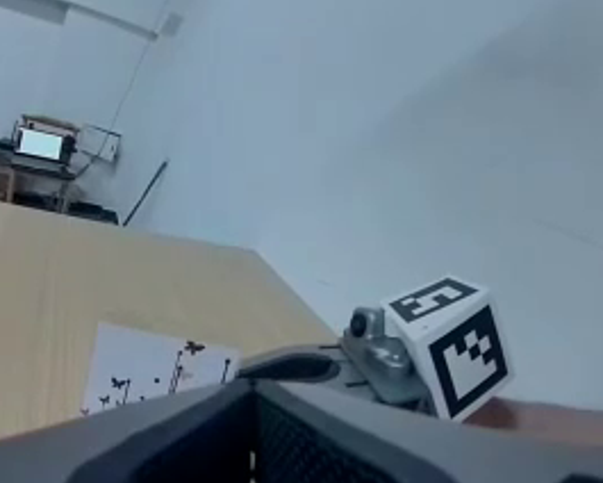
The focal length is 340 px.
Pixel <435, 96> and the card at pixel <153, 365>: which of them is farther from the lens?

pixel <435, 96>

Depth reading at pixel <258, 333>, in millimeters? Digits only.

535

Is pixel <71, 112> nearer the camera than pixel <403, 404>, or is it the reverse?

pixel <403, 404>

